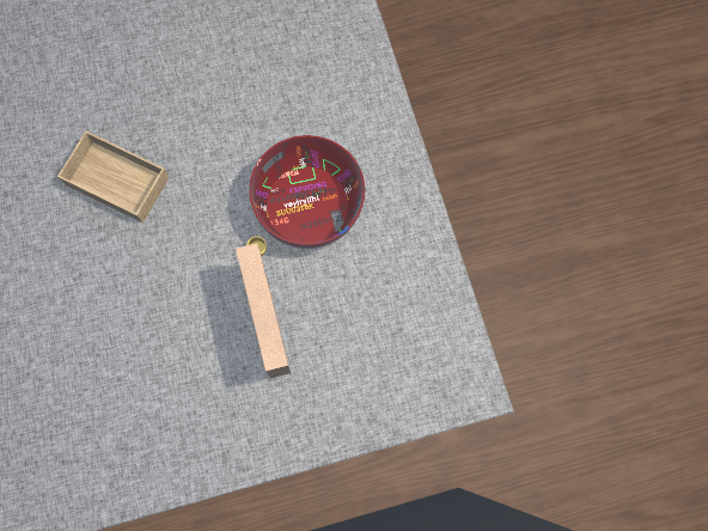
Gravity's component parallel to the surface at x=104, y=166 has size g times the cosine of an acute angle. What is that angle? Around 90 degrees
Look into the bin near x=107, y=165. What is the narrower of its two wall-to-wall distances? Around 7.9 centimeters
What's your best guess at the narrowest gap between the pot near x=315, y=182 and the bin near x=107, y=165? Around 14.2 centimeters
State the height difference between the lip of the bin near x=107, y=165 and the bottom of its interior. Around 3.4 centimeters
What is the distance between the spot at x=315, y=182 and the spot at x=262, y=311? Around 26.8 centimeters
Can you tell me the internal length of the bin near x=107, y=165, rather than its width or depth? Around 13.5 centimeters
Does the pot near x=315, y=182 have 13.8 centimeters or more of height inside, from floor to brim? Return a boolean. False
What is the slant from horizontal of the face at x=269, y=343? Around 0 degrees
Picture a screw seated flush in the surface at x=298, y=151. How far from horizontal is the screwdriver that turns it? Around 15 degrees
